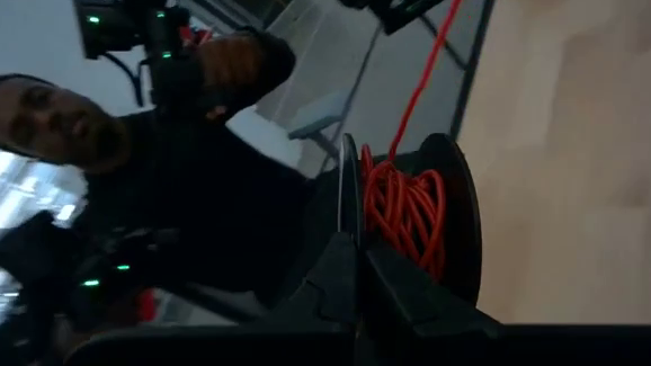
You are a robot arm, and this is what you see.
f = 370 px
Operator: please estimate depth for the spot at x=648, y=38
A rough figure will do.
Robot: Looks like 0.33 m.
Operator: Quick one: depth of the coil near x=408, y=210? A rough figure will do.
Robot: I'd estimate 0.12 m.
Operator: Which one is more in the foreground, the spot at x=577, y=239 or the spot at x=69, y=52?
Robot: It's the spot at x=577, y=239.
Operator: Measured from the camera, is the spot at x=380, y=173 farther than the spot at x=526, y=247? (yes/no)
Robot: No
Operator: Depth of the spot at x=43, y=186 from the viewer? A rough figure will do.
Robot: About 3.18 m from the camera.
Operator: The spot at x=519, y=73 — depth? A rough figure will do.
Robot: Maybe 0.44 m.
Operator: Distance between the coil near x=408, y=210 and the spot at x=69, y=52 please
A rough figure will do.
Robot: Close to 3.01 m.
